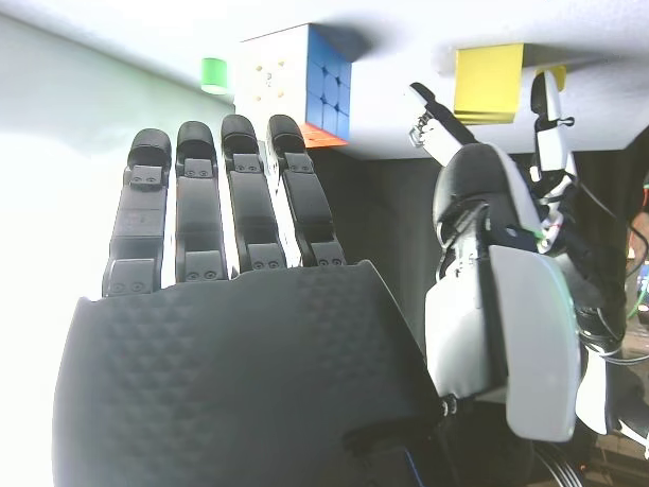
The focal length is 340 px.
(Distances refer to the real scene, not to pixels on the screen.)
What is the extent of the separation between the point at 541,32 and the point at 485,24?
0.063 metres

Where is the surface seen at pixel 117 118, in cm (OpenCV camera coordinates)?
(-27.0, -16.3, 44.0)

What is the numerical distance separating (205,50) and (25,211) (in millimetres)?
276

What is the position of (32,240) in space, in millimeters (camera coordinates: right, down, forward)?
(-326, -4, 367)

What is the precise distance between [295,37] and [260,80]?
5.8 cm

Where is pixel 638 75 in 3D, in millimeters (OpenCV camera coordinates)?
(415, -223, 420)

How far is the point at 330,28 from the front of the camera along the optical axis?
0.356m

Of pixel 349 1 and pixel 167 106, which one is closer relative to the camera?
pixel 349 1

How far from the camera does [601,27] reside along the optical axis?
323mm

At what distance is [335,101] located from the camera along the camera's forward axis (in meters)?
0.402

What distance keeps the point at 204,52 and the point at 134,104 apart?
0.126 m

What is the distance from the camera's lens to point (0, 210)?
0.343 m

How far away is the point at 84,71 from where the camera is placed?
40.6cm

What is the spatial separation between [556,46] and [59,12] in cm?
53.2

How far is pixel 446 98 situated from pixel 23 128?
556mm

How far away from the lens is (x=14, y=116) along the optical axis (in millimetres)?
351

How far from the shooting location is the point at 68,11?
33.6 cm

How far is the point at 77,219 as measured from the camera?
0.404m

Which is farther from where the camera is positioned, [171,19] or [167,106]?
[167,106]

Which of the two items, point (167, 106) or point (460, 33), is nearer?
point (460, 33)

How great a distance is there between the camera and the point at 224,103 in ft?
1.974
